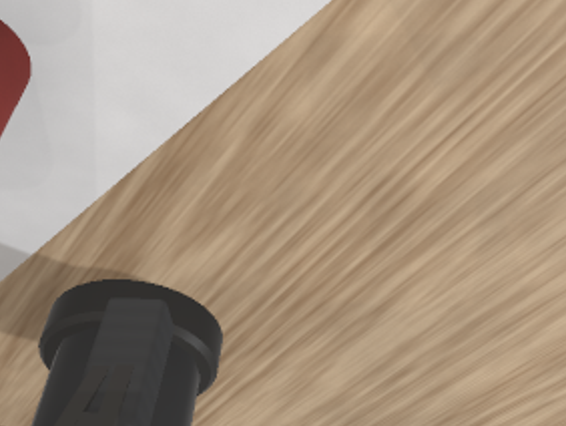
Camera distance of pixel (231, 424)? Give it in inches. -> 19.5
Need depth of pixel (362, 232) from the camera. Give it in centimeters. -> 35.0
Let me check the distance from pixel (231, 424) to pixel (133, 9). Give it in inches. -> 11.9
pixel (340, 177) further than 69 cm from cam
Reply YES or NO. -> NO
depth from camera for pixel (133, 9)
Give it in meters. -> 0.271
